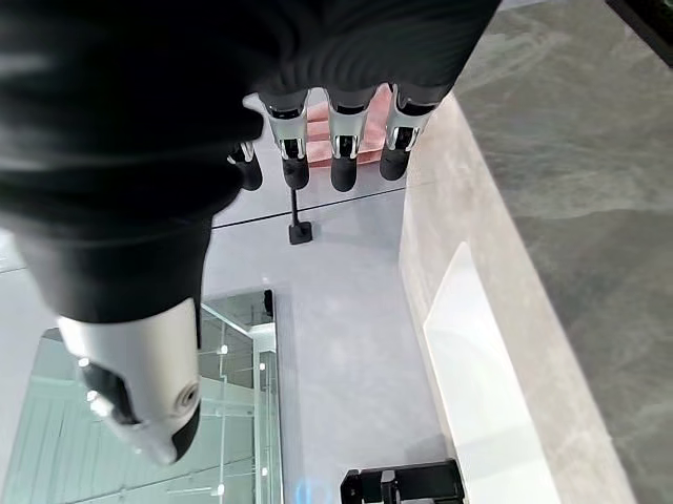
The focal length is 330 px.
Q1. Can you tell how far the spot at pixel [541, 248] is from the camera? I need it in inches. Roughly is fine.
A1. The spot at pixel [541, 248] sits about 7 inches away.

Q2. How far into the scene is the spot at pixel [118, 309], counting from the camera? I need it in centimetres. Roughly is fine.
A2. 7 centimetres or so.

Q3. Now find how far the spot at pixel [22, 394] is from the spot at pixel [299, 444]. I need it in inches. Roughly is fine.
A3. Best guess: 25 inches.

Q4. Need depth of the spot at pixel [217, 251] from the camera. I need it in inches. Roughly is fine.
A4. It's roughly 33 inches from the lens.

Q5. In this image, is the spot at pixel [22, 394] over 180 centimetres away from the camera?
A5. no

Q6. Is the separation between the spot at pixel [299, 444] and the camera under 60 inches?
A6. yes

